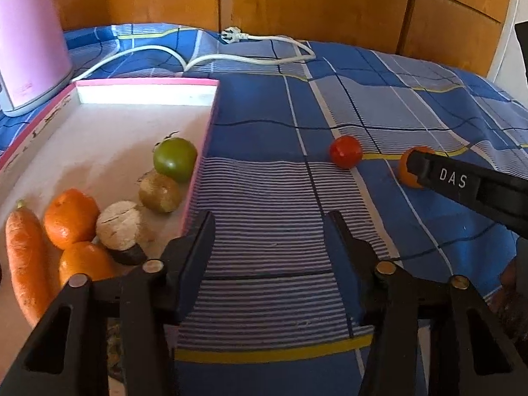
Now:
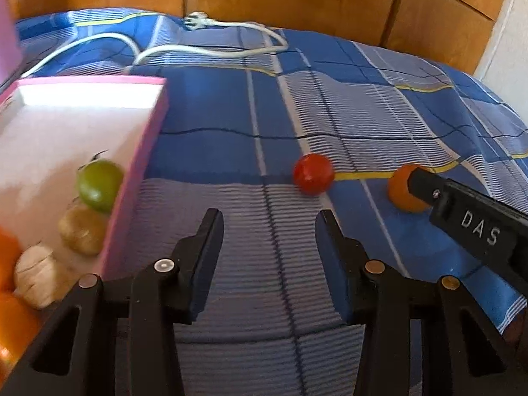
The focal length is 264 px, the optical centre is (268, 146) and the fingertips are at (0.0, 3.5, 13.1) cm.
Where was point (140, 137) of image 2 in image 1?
[208, 121]
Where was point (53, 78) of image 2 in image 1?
[111, 80]
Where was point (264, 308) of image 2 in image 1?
[313, 250]
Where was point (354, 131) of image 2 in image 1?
[377, 123]
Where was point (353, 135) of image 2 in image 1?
[376, 126]
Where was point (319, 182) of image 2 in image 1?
[351, 159]
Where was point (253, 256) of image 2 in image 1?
[301, 211]
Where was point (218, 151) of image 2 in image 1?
[266, 138]
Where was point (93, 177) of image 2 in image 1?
[169, 151]
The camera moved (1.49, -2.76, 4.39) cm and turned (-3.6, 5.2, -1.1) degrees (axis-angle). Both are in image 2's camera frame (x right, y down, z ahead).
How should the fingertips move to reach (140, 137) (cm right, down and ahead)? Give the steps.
In image 1: (208, 121)
Lens distortion: too large to triangulate
Depth: about 15.1 cm
Right of the camera: about -8.0 cm
Down from the camera: about -0.6 cm
Offset = (right, down, depth) - fingertips = (-8.0, -0.6, 15.1) - (0.0, 3.5, 13.1) = (-8.0, -4.1, 2.0) cm
Between the fingers? no
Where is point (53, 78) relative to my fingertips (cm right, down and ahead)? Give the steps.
In image 1: (111, 80)
Lens distortion: too large to triangulate
Depth: about 19.0 cm
Right of the camera: about -21.3 cm
Down from the camera: about -6.7 cm
Offset = (right, down, depth) - fingertips = (-21.3, -6.7, 19.0) - (0.0, 3.5, 13.1) = (-21.3, -10.2, 5.9) cm
Between the fingers? no
